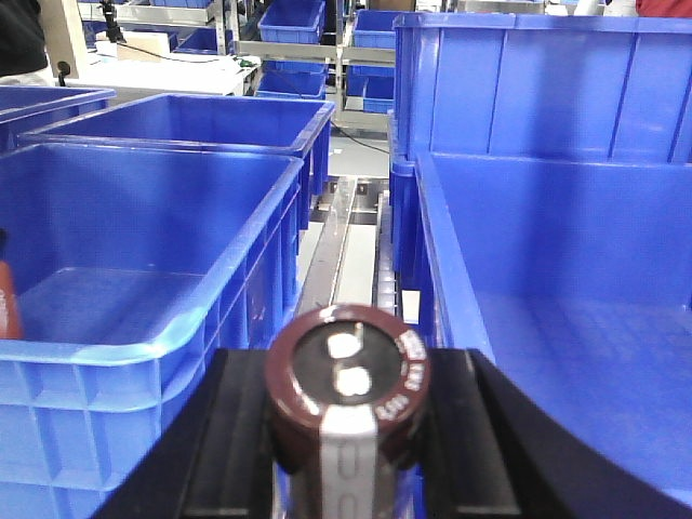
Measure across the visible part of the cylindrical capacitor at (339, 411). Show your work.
True size ≈ 2.5 cm
Edges: (273, 411), (423, 411)
Size in the image = 423 − 273 = 150 px
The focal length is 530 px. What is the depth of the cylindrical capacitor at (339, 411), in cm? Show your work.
Depth = focal length × true size / size in the image = 530 × 2.5 / 150 = 8.8 cm
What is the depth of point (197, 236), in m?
0.630
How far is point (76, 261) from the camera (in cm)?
64.7
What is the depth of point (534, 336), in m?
0.548
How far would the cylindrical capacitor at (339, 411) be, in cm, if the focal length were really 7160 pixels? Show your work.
Depth = focal length × true size / size in the image = 7160 × 2.5 / 150 = 119.3 cm
